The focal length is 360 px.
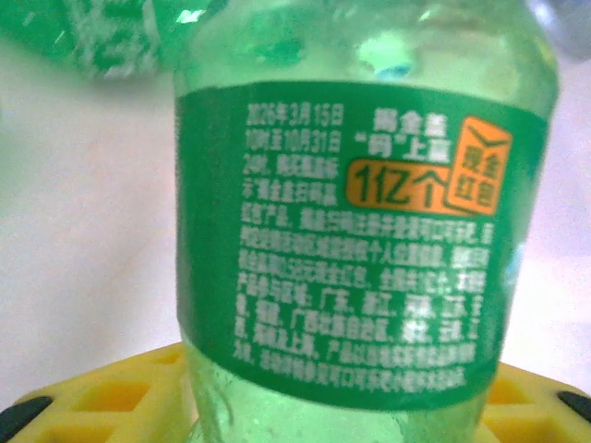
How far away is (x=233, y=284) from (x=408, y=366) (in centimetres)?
3.1

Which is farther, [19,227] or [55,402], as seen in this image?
[19,227]

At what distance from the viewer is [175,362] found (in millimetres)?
77

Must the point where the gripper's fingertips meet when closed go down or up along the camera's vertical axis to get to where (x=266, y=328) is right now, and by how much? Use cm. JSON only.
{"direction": "up", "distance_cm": 1.7}

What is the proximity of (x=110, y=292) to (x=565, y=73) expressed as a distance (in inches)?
19.45

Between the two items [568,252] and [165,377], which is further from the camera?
[568,252]

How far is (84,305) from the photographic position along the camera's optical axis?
14.7 centimetres

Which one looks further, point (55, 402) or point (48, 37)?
point (48, 37)

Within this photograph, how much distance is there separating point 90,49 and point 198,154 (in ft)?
0.344

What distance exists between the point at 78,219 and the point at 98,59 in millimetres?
65

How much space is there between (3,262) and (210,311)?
121mm

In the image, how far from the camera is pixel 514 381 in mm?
68

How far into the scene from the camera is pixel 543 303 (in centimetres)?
30.1

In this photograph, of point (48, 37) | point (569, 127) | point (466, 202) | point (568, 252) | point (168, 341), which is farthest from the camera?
point (569, 127)

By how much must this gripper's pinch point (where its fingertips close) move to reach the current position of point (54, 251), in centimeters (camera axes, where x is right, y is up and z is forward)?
(-9.9, 2.3, 5.2)

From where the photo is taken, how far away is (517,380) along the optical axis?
0.067 meters

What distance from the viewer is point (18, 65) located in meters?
0.151

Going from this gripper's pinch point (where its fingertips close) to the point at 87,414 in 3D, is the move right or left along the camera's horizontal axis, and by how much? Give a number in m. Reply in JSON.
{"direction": "left", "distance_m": 0.036}

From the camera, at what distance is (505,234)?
0.198 ft

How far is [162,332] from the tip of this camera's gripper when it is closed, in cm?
9.0

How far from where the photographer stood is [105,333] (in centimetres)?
14.9

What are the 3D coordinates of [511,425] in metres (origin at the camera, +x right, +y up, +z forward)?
(0.034, -0.033, 0.058)

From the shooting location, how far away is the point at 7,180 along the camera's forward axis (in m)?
0.142

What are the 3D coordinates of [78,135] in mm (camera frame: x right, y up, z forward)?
(-95, 37, 157)

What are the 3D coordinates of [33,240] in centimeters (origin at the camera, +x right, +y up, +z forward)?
(-10.4, -0.8, 14.3)

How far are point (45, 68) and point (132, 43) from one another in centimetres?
5.2

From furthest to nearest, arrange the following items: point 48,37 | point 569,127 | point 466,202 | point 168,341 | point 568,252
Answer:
1. point 569,127
2. point 568,252
3. point 168,341
4. point 48,37
5. point 466,202
